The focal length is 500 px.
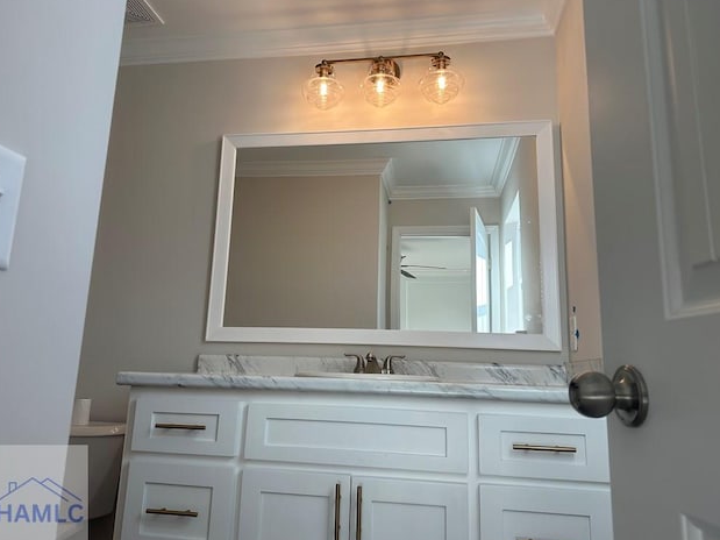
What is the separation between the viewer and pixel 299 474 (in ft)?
4.43

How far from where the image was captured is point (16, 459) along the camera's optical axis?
45 cm

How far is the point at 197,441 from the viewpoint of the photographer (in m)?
1.42

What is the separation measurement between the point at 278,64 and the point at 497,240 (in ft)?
4.24

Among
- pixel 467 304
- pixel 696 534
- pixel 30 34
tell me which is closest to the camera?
pixel 696 534

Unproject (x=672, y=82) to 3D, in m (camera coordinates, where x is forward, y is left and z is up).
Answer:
(0.45, -0.28, 0.17)

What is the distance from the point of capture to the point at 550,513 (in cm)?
123

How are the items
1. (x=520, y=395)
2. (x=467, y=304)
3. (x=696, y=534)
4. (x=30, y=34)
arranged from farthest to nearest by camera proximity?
(x=467, y=304) → (x=520, y=395) → (x=30, y=34) → (x=696, y=534)

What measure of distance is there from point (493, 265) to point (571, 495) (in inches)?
38.8

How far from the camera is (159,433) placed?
1451 millimetres

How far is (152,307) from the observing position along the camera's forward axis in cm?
217

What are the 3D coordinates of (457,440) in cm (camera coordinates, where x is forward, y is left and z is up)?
(132, -26, -45)

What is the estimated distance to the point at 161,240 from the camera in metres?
2.23

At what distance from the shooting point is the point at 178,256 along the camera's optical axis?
2.21m

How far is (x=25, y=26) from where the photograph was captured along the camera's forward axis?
1.52 ft

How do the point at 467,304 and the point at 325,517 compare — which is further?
the point at 467,304

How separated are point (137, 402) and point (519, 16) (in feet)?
6.84

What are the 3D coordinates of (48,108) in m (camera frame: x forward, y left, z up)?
(0.50, 0.31, 0.16)

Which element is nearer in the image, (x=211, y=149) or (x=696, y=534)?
(x=696, y=534)

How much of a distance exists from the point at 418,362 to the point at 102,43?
1603 millimetres

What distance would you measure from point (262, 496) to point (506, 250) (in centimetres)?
131

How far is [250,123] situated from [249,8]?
1.58ft

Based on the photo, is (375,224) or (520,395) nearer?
(520,395)
